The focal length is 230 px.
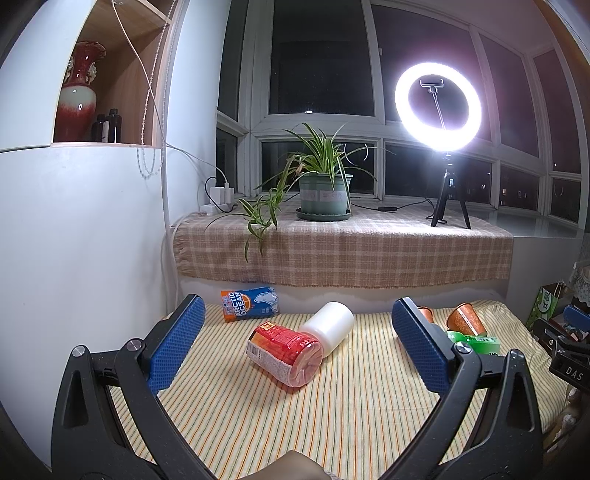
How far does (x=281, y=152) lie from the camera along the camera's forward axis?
1.178 m

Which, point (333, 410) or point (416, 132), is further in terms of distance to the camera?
point (416, 132)

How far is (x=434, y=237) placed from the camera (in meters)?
0.443

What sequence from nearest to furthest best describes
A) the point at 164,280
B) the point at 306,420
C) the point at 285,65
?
1. the point at 306,420
2. the point at 164,280
3. the point at 285,65

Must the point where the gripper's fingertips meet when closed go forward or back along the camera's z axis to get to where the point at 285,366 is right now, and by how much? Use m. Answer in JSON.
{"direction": "forward", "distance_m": 0.134}

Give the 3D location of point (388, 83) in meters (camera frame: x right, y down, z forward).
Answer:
(0.514, -0.838, 0.990)

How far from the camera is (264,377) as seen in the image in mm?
306

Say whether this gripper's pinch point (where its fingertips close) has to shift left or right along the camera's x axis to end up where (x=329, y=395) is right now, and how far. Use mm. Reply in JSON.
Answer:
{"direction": "right", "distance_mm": 49}

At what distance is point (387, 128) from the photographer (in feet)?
3.463

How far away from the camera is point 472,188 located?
111.1cm

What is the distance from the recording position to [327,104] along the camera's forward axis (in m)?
1.081

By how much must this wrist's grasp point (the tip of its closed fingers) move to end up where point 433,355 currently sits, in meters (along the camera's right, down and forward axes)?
(0.052, 0.011, -0.065)

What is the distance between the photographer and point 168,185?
492mm

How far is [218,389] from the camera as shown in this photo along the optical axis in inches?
10.68

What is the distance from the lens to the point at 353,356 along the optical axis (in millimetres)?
350

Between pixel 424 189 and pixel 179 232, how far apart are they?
1238mm

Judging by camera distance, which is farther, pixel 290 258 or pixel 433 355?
pixel 290 258

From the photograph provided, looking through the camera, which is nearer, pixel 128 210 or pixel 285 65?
pixel 128 210

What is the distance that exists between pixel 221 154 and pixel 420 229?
0.893 m

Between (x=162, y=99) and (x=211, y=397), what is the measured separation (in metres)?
0.621

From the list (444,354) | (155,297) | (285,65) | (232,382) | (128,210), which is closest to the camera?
(444,354)

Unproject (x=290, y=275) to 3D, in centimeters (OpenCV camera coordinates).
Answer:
(-1.3, 9.1, 49.5)

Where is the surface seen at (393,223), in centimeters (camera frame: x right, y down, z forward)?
(24.2, -2.7, 52.8)

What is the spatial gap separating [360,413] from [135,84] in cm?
81.7

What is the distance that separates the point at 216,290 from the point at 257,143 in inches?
34.30

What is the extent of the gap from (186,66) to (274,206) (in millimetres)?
496

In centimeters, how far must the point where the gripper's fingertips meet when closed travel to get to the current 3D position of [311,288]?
38.4
